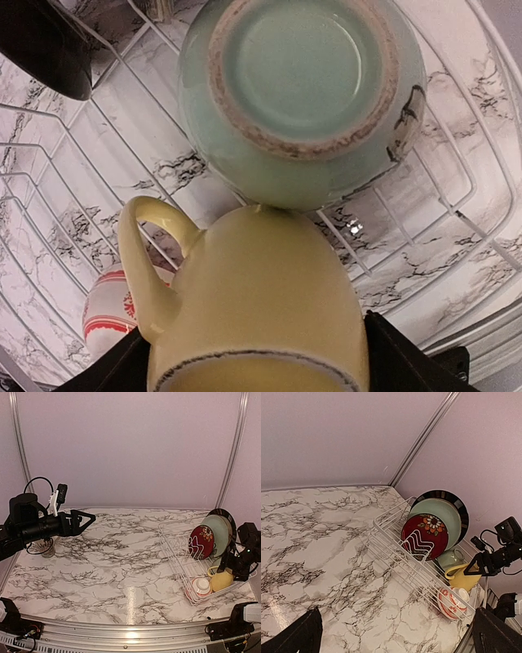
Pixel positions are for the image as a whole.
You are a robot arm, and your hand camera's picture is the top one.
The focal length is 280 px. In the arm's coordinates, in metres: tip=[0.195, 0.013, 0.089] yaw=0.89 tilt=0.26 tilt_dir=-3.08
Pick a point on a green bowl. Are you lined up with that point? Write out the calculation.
Green bowl: pixel (298, 91)
Where the gripper would land: (280, 241)
Offset right in the picture ≈ 0.012 m
Offset up in the picture ≈ 0.083 m
Picture right, in the arm's axes = (cos(yaw), sin(yaw)) = (cos(0.89), sin(0.89)) = (0.629, 0.777)
Picture up, in the arm's axes = (-sin(yaw), cos(yaw)) = (-0.777, 0.629)
Move = offset right * picture right + offset up * picture up = 0.012 * (0.629, 0.777) + 0.083 * (-0.777, 0.629) = (-0.057, 0.062) m
New position = tip + move = (0.195, 0.013) + (-0.057, 0.062) = (0.138, 0.075) m
Distance to move = sqrt((-0.057)^2 + 0.062^2) = 0.084 m
Lined up (within 0.02 m)? 0.084 >= 0.02, so no
